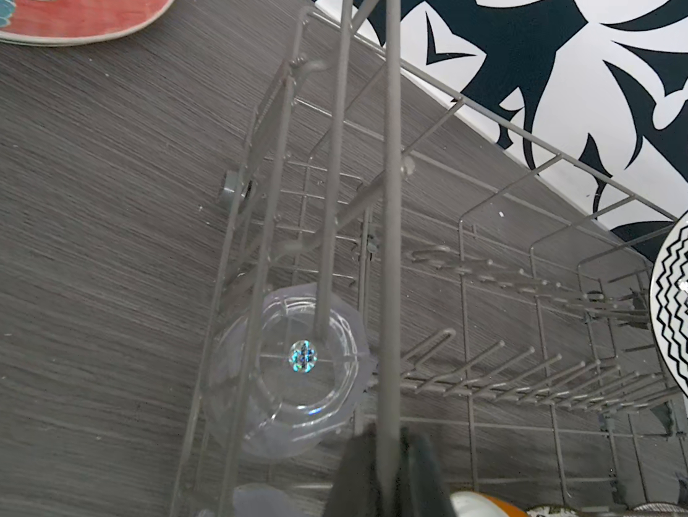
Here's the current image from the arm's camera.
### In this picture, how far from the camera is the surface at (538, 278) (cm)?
52.3 centimeters.

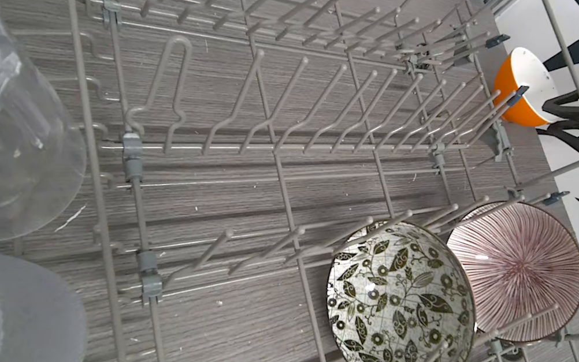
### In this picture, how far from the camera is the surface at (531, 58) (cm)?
58.4 centimeters.

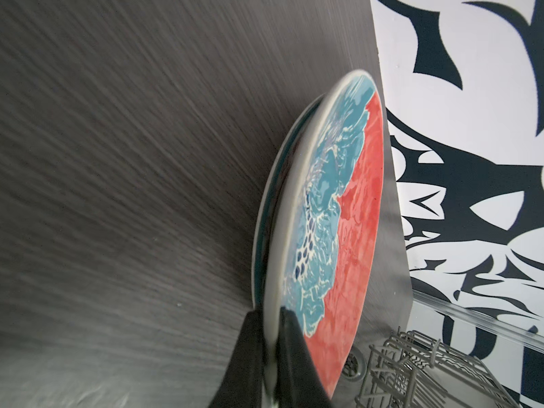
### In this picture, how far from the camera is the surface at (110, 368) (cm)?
9.5 centimeters.

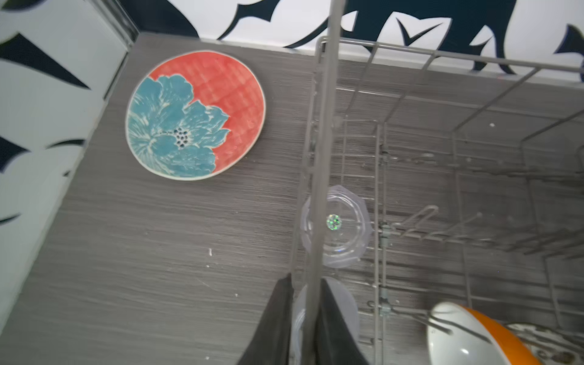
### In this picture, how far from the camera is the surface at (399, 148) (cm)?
35.5 centimeters.

